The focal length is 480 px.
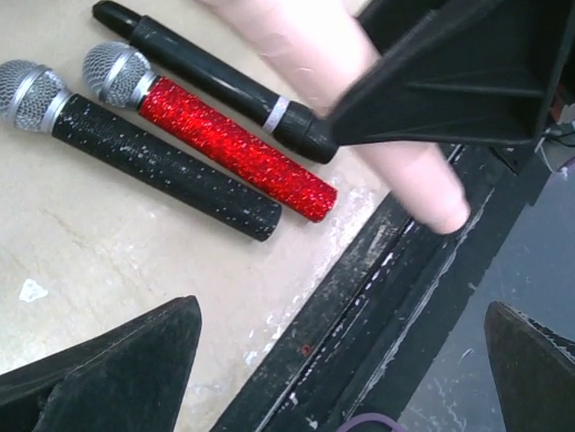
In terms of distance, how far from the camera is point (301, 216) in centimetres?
47.8

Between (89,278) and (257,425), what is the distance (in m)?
0.189

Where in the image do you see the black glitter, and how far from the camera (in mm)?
(144, 155), 401 mm

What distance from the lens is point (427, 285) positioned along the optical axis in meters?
0.505

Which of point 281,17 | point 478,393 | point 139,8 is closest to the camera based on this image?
point 281,17

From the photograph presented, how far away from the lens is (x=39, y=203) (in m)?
0.408

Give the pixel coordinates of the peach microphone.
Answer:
(333, 60)

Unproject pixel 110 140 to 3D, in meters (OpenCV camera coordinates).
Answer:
(-0.133, -0.057, 0.395)

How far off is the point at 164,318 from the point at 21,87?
1.022ft

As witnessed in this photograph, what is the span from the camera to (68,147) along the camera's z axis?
0.421m

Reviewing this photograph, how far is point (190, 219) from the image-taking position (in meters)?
0.443

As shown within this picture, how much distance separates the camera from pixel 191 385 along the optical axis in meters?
0.421

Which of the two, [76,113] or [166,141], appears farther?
[166,141]

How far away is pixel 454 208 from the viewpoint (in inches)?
8.73

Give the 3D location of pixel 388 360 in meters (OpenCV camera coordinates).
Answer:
(0.103, 0.147, 0.476)

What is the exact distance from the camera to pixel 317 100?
0.572 ft

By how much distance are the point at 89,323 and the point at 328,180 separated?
0.248 m

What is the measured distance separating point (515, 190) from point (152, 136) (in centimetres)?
42.4

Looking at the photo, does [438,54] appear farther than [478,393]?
No
